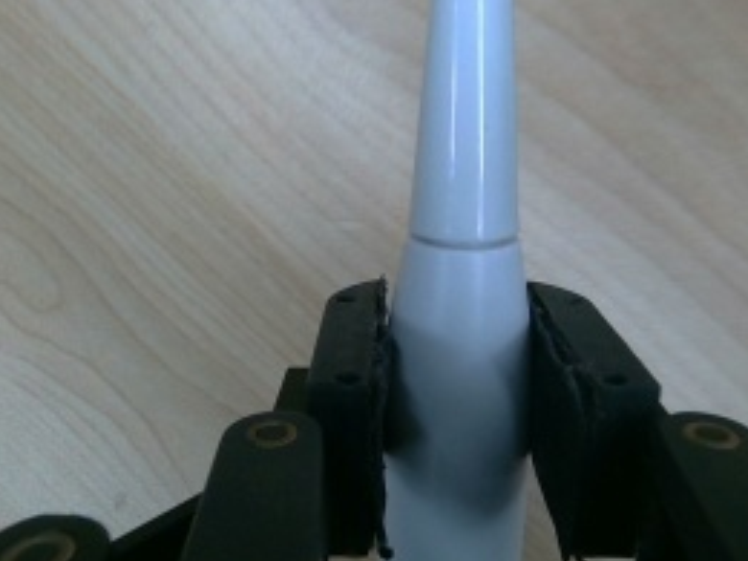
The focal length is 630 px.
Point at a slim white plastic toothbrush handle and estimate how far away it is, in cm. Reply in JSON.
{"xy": [458, 237], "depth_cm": 8.2}
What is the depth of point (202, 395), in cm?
14.8
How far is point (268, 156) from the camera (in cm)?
14.6
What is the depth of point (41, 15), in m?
0.146
